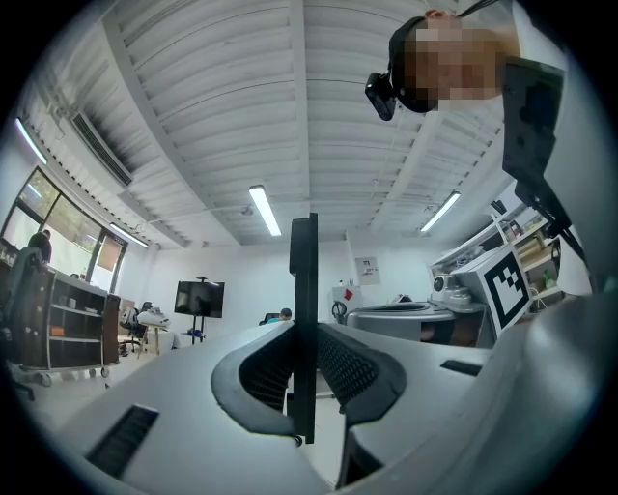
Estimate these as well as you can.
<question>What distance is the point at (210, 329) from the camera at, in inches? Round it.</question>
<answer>roughly 102 inches</answer>
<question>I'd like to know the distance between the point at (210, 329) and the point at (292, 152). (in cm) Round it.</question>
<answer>roughly 377 centimeters</answer>
